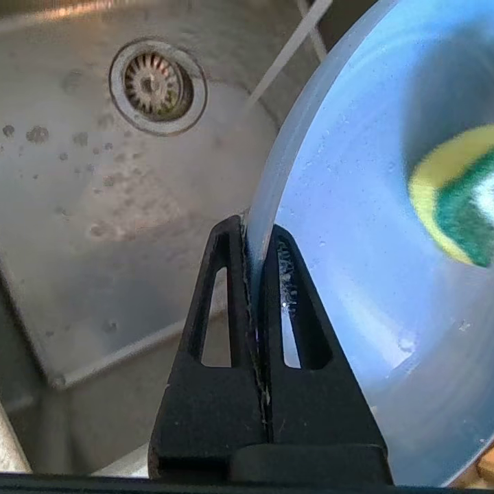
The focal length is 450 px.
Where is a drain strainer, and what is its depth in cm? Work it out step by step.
Pixel: (156, 76)
Endpoints: (111, 66), (203, 109)
Apparent size = sqrt((203 - 111)^2 + (109 - 66)^2) = 102 px
Real size: about 11.7 cm
Depth = focal length * real size / apparent size = 450 * 11.7 / 102 = 51.6 cm
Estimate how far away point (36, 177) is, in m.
0.465
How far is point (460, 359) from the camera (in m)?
0.220
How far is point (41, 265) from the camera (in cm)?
46.0
